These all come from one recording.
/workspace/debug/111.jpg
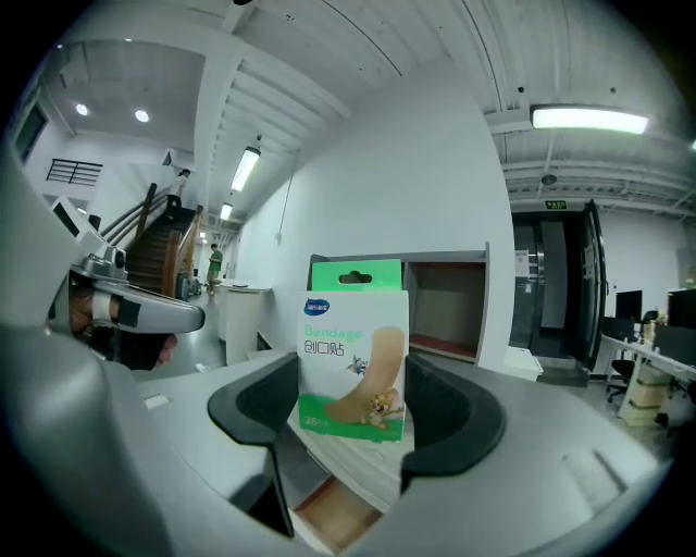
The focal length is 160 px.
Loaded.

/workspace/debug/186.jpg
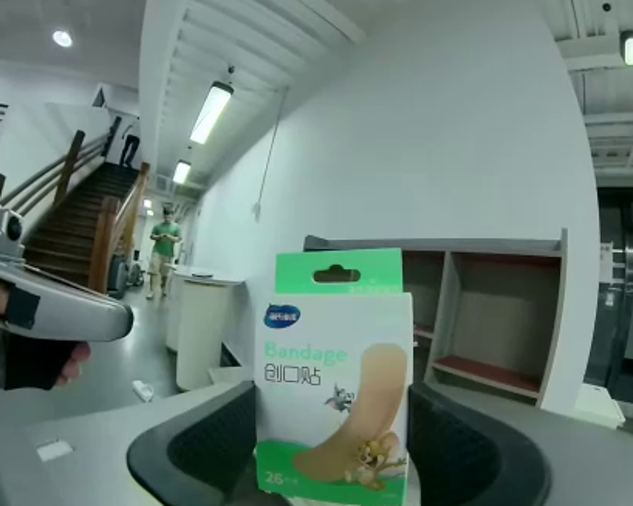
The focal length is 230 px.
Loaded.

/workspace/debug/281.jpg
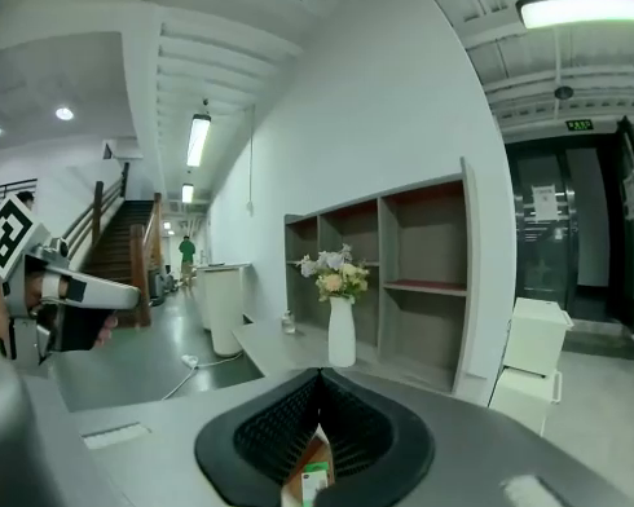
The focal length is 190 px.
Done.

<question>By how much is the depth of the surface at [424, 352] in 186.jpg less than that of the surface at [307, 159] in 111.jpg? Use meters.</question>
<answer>1.00</answer>
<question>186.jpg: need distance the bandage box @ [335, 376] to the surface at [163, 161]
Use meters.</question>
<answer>5.16</answer>
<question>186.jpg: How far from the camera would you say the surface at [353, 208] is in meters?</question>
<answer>0.99</answer>
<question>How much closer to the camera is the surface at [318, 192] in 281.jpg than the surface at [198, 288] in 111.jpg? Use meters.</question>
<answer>2.42</answer>
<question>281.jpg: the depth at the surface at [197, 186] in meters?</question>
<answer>3.94</answer>
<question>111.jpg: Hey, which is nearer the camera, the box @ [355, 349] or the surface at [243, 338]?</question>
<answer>box @ [355, 349]</answer>
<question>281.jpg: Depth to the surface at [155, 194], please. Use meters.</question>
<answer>3.40</answer>
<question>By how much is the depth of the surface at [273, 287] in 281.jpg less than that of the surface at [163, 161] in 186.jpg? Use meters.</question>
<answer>2.42</answer>
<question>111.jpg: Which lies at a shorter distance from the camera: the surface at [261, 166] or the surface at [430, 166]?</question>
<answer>surface at [430, 166]</answer>
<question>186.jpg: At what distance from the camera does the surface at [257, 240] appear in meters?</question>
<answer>1.75</answer>
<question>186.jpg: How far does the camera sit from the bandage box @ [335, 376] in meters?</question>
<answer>0.08</answer>
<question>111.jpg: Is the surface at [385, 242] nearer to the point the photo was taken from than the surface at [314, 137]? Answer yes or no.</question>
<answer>Yes</answer>
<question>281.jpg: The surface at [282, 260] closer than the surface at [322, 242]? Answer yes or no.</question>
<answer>No</answer>
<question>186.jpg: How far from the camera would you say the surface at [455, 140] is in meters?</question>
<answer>0.66</answer>
